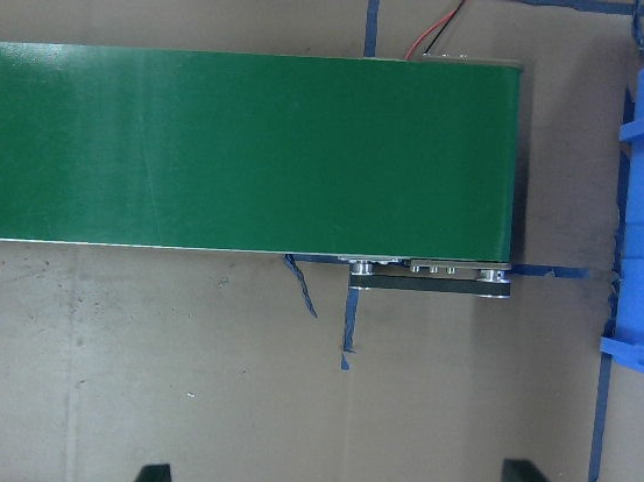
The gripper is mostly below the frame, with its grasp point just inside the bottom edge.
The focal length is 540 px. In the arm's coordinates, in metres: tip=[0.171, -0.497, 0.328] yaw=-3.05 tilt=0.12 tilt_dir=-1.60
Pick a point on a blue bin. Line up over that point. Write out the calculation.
Blue bin: at (636, 346)
Spot straight below the gripper: (303, 346)
Gap right in the image: about 0.274 m
Gap up in the image: about -0.001 m
Image right, in the arm's axes = (cos(yaw), sin(yaw)) = (cos(-3.05), sin(-3.05)) = (-0.996, -0.091)
Image up, in the arm's axes = (-sin(yaw), cos(yaw)) = (0.091, -0.996)
Move = gap right * image right + gap up * image up = 0.274 * (-0.996, -0.091) + (-0.001) * (0.091, -0.996) = (-0.273, -0.024) m
Goal = tip + move = (0.171, -0.497) + (-0.273, -0.024) = (-0.102, -0.521) m
Length of the move = sqrt((-0.273)^2 + (-0.024)^2) = 0.274 m
Lined up before moving (within 0.02 m)? 0.274 >= 0.02, so no
